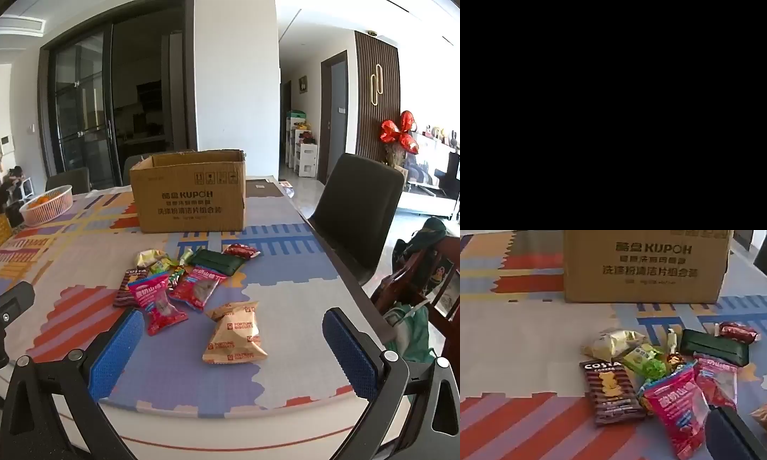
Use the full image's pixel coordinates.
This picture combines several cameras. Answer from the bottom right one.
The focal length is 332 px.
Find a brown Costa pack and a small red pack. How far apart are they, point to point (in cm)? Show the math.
Brown Costa pack: at (610, 392), depth ≈ 30.6 cm
Small red pack: at (737, 332), depth ≈ 37.6 cm
Difference across the image ≈ 17.9 cm
Depth difference = 37.6 − 30.6 = 7.0 cm
Straight-line distance = √(difference across the image² + depth difference²) = √(17.9² + 7.0²) = 19.2 cm
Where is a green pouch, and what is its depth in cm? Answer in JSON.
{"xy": [714, 348], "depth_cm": 36.0}
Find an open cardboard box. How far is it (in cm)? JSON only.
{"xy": [646, 250], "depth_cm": 42.0}
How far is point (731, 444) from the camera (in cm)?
8.5
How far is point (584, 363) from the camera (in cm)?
35.6
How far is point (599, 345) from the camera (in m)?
0.35
